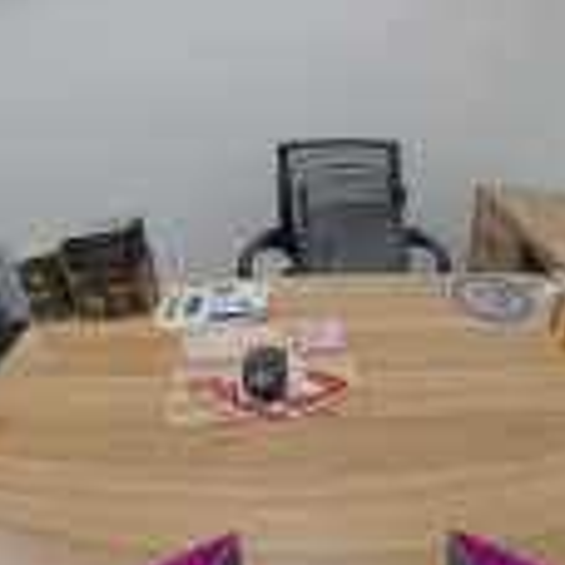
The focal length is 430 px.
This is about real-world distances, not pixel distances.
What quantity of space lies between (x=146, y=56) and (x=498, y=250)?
1632 mm

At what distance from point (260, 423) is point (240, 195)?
5.068 feet

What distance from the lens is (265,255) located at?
2.094 meters

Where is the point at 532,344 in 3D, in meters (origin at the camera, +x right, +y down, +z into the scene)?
(0.393, 0.084, 0.601)

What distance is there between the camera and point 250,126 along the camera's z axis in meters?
1.794

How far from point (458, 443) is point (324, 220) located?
0.992 meters

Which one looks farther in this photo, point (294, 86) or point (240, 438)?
point (294, 86)

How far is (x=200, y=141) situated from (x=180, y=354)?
1411 millimetres

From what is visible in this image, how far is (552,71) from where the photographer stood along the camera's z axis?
1.492 m

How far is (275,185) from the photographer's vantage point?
1907 millimetres

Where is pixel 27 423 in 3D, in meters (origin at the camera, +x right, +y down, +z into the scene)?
(-0.393, 0.184, 0.544)

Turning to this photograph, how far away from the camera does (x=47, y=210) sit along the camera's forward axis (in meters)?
2.001

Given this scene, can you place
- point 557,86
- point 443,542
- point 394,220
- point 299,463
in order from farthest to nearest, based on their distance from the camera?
point 557,86 > point 394,220 > point 299,463 > point 443,542

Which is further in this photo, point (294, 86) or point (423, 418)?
point (294, 86)

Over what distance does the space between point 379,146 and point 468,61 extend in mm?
650

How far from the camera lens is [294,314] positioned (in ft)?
2.393

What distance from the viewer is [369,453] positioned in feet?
1.481

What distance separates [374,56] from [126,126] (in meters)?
1.100

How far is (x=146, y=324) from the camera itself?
2.454 ft

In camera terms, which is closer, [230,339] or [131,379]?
[131,379]

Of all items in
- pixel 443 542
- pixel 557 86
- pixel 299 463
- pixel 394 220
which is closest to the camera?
pixel 443 542

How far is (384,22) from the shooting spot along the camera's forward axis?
1.527 meters

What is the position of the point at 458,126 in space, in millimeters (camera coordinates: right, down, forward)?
(720, -713, 1693)
